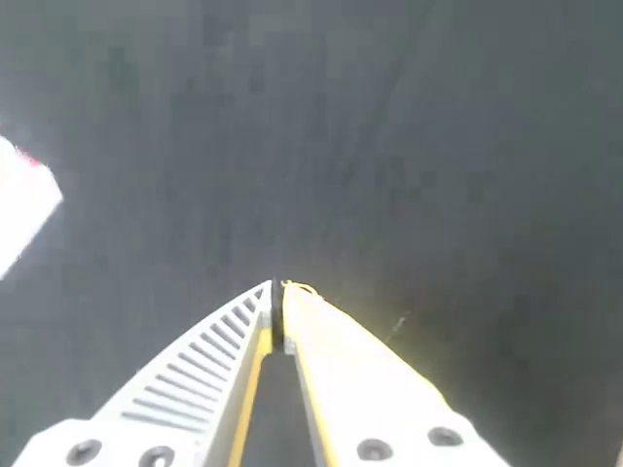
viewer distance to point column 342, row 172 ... 24.7 cm.
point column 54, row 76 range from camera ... 24.5 cm.
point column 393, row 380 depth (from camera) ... 8.8 cm.
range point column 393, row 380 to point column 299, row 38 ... 22.4 cm.
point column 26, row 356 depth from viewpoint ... 21.4 cm.
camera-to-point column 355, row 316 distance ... 22.8 cm.
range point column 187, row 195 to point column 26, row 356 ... 10.9 cm.
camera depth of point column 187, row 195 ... 23.7 cm.
